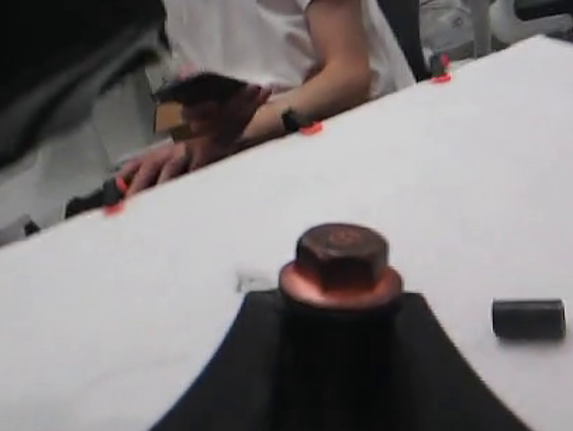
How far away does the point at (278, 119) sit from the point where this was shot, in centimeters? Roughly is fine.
Roughly 70 cm

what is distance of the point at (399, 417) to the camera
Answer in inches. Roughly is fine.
Roughly 4 in

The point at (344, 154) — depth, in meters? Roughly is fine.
Roughly 0.59 m

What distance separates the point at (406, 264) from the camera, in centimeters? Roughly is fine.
Roughly 42 cm

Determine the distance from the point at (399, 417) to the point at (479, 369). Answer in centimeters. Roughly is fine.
Roughly 26 cm

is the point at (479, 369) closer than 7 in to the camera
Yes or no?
No

